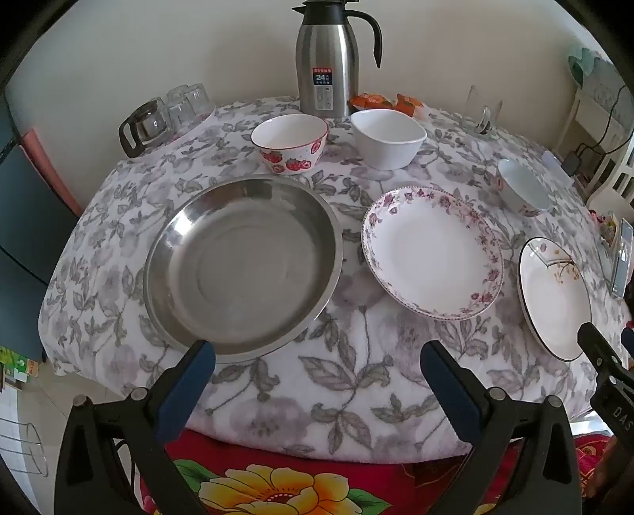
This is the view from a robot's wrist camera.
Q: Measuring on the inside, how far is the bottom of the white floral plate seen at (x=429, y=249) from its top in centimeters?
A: 2
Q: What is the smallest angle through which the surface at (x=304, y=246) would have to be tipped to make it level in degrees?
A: 1
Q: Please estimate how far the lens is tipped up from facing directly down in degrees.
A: 31
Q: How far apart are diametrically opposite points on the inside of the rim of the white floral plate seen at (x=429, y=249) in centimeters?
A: 17
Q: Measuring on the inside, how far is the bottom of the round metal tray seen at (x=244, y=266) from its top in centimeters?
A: 3
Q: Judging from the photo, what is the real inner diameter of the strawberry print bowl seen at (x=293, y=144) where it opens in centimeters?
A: 11
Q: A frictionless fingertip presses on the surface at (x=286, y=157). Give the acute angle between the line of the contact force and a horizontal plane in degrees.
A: 11
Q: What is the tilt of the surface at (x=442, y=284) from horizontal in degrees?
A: 1
